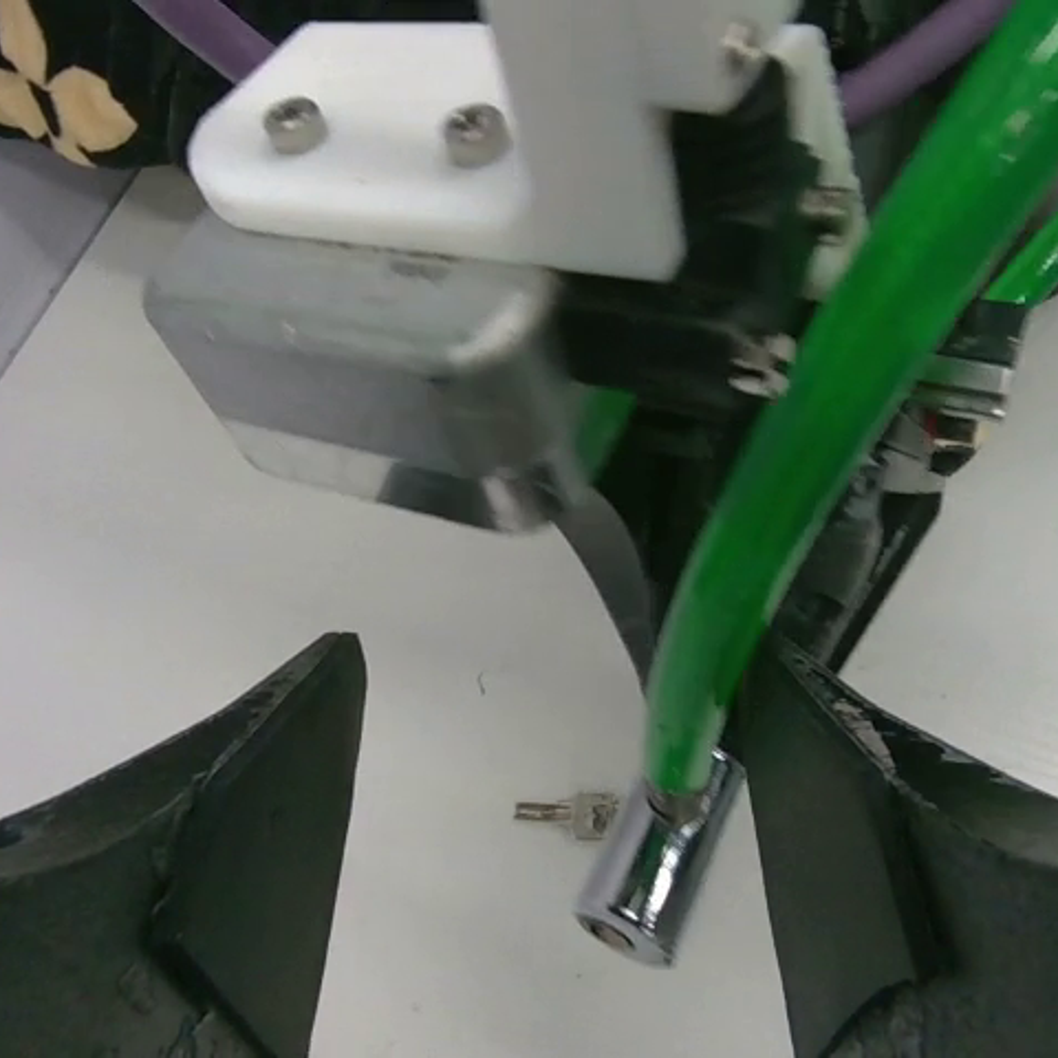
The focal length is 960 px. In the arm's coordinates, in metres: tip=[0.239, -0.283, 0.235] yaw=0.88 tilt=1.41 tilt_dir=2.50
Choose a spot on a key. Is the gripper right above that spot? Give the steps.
Key: pixel (558, 814)
Spot straight below the gripper: (551, 651)
Error right in the picture ≈ -0.071 m
Error up in the picture ≈ 0.029 m (measured in the arm's xy plane; from this camera angle, the point appears below the landing spot)
Picture right, in the arm's axes = (cos(yaw), sin(yaw)) = (cos(0.88), sin(0.88)) = (0.637, 0.771)
Picture up, in the arm's axes = (-sin(yaw), cos(yaw)) = (-0.771, 0.637)
Move = error right × picture right + error up × picture up = -0.071 × (0.637, 0.771) + 0.029 × (-0.771, 0.637) = (-0.068, -0.036) m
New position = tip + move = (0.239, -0.283) + (-0.068, -0.036) = (0.171, -0.319) m
Length of the move = √((-0.068)² + (-0.036)²) = 0.077 m
Lined up (within 0.02 m)? 0.077 ≥ 0.02, so no
